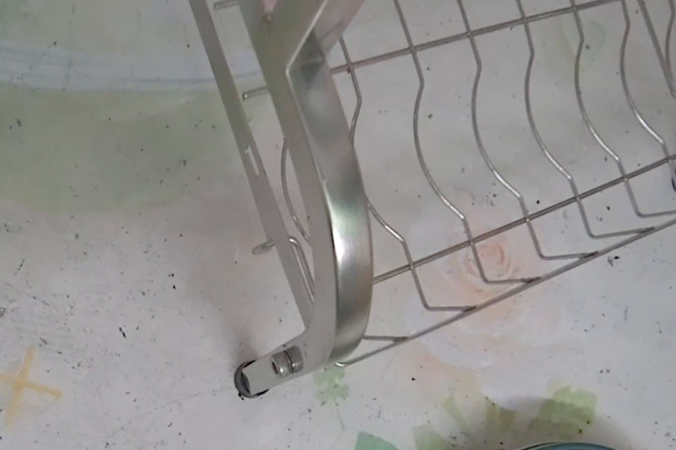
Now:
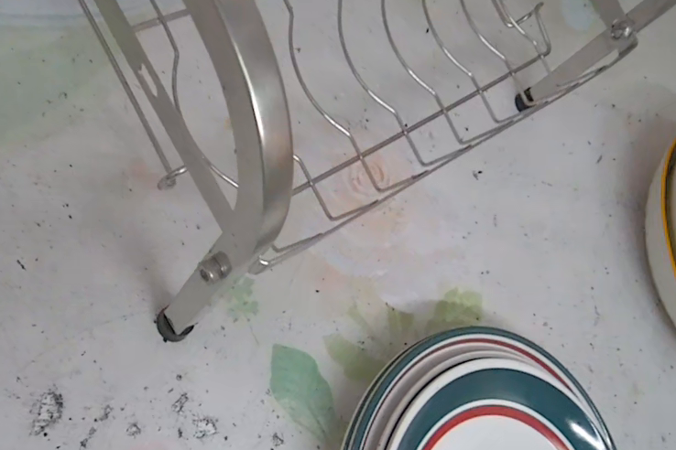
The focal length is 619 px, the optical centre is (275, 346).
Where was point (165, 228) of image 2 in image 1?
[265, 303]
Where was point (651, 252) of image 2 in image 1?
out of view
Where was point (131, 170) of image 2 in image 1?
[238, 241]
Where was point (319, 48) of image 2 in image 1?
[452, 114]
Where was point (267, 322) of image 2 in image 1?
[356, 408]
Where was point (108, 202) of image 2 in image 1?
[213, 274]
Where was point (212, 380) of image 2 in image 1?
out of view
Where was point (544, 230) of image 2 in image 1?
out of view
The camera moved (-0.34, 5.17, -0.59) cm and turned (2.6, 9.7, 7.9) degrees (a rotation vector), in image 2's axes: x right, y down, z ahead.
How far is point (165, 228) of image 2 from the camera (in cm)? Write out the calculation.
Same point in image 1: (265, 303)
Lens distortion: small, but non-square pixels can throw off triangulation
Depth ≈ 29.9 cm
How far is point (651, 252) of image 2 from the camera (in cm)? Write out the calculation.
Same point in image 1: out of view, so can't triangulate
Depth ≈ 44.8 cm
